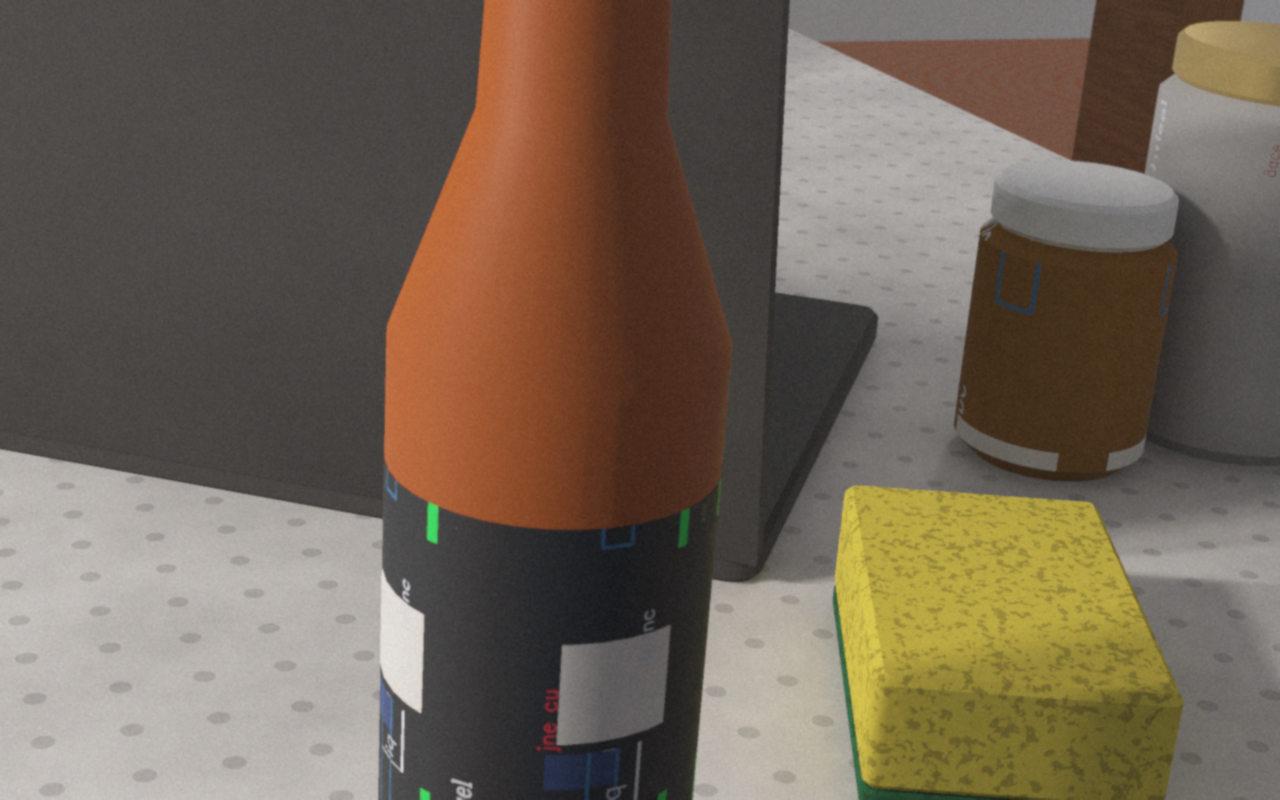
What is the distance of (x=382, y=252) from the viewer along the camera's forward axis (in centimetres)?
52.2

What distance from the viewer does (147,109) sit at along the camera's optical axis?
1.696 feet

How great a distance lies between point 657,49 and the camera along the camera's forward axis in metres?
0.308

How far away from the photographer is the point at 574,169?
30.5 cm

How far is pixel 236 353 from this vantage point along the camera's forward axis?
1.824ft

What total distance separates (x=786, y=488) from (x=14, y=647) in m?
0.230

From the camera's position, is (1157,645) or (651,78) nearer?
(651,78)

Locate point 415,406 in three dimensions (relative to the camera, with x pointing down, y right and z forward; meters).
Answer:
(0.001, -0.037, 0.318)

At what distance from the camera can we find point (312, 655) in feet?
1.640

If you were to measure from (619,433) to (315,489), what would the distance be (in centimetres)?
28.4

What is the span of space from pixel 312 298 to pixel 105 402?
3.46 inches

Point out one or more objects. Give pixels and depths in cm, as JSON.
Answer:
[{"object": "sponge", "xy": [996, 652], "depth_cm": 44.9}]

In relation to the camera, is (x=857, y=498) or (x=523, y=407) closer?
(x=523, y=407)

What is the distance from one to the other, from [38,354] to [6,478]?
1.60 inches

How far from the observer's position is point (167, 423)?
1.900 ft

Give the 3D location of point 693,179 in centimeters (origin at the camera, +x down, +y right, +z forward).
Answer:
(-5.5, 1.3, 48.2)

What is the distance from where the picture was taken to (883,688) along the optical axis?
436 millimetres

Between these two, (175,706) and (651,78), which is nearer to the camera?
(651,78)
